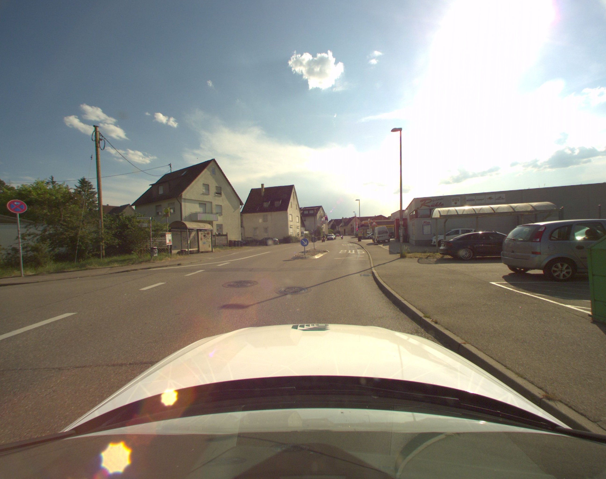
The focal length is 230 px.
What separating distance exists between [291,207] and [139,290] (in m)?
42.9

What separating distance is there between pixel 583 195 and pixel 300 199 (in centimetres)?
4406

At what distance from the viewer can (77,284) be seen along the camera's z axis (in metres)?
8.63

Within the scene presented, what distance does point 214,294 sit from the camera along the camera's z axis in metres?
6.52

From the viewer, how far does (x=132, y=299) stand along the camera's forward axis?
6.02 metres

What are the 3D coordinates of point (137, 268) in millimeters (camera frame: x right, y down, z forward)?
(-8818, 1544, 11756)

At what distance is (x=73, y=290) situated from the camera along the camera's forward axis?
7.31m

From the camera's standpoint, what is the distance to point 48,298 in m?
6.38

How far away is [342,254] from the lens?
1828 centimetres

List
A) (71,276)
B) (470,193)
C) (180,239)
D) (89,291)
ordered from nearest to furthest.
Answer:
(89,291)
(71,276)
(180,239)
(470,193)

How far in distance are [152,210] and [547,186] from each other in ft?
141

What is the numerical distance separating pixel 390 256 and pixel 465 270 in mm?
6744

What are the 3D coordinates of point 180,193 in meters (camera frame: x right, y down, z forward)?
(-15.08, -5.26, 27.06)

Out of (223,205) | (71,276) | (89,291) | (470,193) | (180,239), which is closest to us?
(89,291)

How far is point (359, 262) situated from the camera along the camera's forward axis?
524 inches

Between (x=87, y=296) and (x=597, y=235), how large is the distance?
1136 cm

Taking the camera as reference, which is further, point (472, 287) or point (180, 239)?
point (180, 239)

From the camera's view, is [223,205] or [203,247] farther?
[223,205]

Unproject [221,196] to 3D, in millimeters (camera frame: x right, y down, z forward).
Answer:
(-12192, -5834, 32240)

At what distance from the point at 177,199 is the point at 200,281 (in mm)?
23618

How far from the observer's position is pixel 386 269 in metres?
9.97

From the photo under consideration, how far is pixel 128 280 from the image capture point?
880 cm
